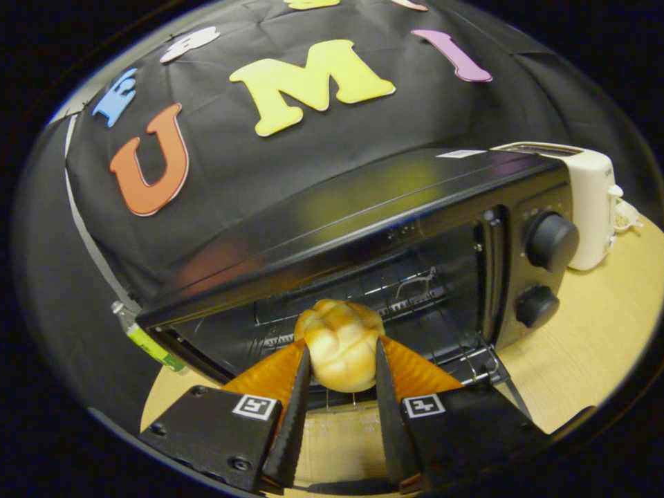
### how far away is the black toaster oven at (378, 235) from the camera in this shot
Use centimeters. Round it. Don't use digits. Write not visible for anything that's not in the picture.
eight centimetres

### Tell me the distance from the viewpoint to point (209, 349). Use centimeters. Round it. Don't use digits.
seventeen centimetres

